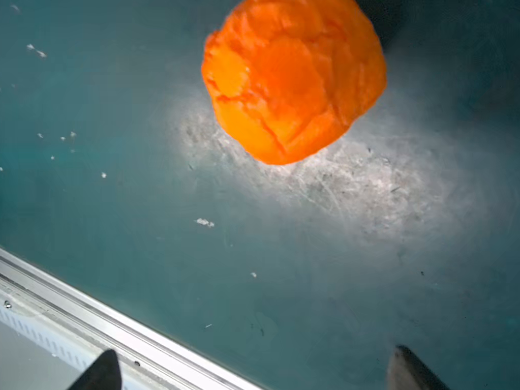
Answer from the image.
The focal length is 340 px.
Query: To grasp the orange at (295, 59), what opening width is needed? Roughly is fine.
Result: ~6cm.
